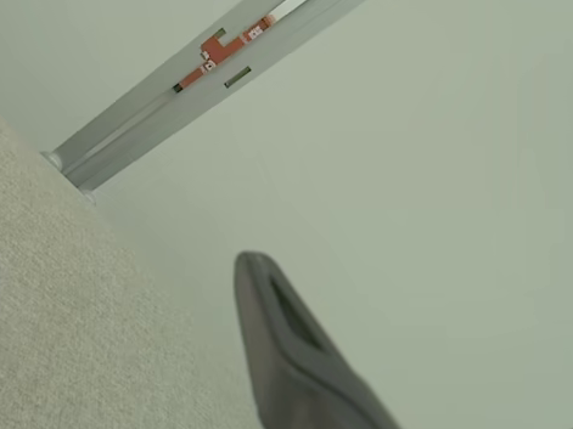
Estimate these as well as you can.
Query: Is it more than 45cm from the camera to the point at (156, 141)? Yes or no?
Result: yes
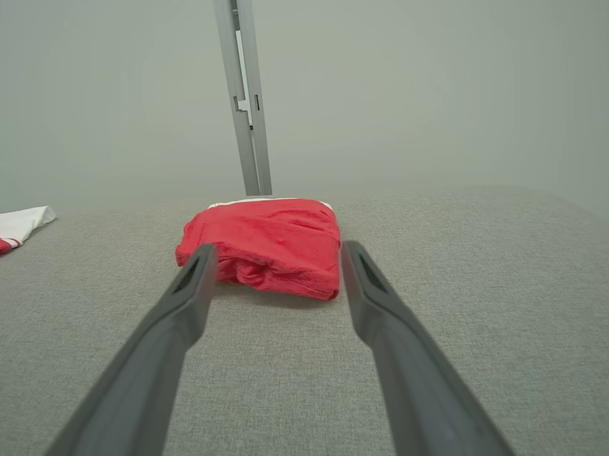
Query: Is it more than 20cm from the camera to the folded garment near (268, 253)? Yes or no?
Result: yes
